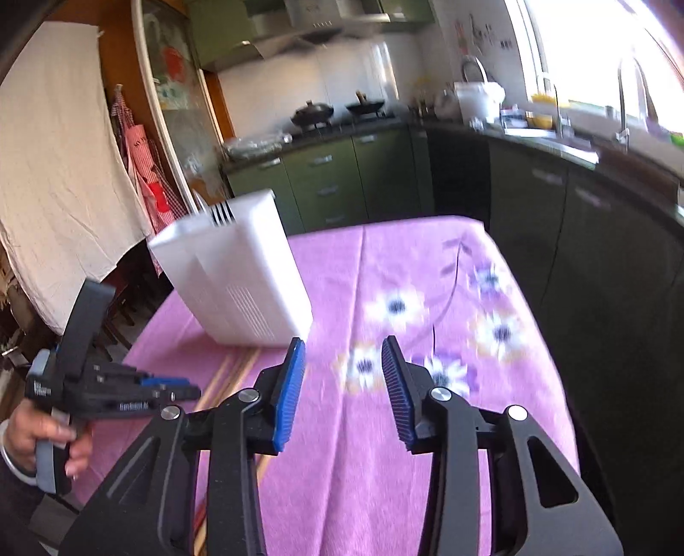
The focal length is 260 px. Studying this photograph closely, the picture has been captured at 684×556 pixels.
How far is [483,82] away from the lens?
99.1cm

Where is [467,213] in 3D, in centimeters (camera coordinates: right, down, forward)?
(63.3, -34.1, 116.2)

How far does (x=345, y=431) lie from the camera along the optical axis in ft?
0.638

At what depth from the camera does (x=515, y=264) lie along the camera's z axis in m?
0.857

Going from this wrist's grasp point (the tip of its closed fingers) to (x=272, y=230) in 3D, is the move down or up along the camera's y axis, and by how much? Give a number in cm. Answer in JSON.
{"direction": "up", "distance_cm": 8.1}

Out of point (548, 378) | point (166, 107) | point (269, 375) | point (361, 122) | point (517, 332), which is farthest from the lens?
point (361, 122)

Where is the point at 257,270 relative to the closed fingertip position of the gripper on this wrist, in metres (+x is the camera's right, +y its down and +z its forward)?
(-0.071, -0.047, 0.088)

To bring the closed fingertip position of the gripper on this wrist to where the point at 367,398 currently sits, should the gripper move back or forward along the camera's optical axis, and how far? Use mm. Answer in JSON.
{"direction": "forward", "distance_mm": 87}

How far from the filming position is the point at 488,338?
229mm

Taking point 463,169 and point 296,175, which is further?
point 296,175

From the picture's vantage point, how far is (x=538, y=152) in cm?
53.3

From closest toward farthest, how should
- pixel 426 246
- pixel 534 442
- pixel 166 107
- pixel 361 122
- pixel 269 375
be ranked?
pixel 534 442
pixel 269 375
pixel 426 246
pixel 166 107
pixel 361 122

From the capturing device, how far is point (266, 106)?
1722mm

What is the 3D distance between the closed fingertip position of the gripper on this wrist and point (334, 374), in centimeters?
12.7

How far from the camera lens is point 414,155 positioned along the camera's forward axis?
62.47 inches

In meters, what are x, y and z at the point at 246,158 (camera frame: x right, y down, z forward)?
(-0.626, -0.834, 1.560)

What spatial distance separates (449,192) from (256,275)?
134.8 centimetres

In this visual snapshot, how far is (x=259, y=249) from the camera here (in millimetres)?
209

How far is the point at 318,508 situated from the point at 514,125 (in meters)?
1.302

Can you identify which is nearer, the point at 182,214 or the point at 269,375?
the point at 269,375

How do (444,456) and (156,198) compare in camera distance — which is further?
(156,198)

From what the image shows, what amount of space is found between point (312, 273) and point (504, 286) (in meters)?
0.269

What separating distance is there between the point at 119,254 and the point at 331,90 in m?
1.891

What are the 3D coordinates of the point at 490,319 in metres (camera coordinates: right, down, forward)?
(0.161, 0.040, 0.247)

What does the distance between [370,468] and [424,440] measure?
5.38 inches

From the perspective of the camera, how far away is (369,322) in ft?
0.949

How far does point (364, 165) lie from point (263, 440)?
1785 millimetres
